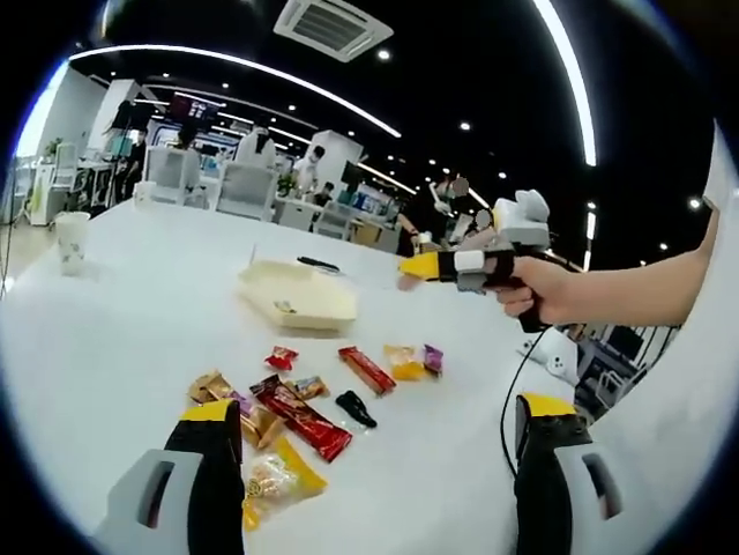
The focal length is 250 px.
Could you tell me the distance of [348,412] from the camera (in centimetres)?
22.1

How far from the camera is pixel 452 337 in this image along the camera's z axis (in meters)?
0.534

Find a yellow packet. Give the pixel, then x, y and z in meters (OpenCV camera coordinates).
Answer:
(275, 480), at (-0.063, 0.124, 0.111)

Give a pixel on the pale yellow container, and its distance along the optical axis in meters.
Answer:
[296, 297], 0.409 meters

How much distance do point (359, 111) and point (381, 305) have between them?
4061mm

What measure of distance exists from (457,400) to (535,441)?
272 mm

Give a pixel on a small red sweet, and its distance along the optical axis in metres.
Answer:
[281,357], 0.241 metres

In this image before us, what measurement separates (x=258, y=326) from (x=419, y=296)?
1.807 feet

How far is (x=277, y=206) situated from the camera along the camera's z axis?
2611mm

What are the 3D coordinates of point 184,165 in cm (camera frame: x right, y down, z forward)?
(-138.0, -87.8, 121.3)

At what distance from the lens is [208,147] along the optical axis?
433.3 cm

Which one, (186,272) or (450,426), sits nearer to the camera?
(450,426)

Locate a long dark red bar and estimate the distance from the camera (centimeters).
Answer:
[300, 417], 18.0 centimeters

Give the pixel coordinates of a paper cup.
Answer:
[72,239]

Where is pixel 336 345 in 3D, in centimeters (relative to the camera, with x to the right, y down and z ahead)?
(-5.3, 8.1, 33.4)

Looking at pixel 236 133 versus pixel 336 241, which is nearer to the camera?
pixel 336 241

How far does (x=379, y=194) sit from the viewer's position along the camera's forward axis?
17.750ft

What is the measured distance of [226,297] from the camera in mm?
323

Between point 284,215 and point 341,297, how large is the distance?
2.531m

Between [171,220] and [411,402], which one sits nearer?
[411,402]

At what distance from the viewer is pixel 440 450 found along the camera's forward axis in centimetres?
20.8

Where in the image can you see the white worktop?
(116, 347)

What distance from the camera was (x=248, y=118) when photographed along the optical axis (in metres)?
4.410
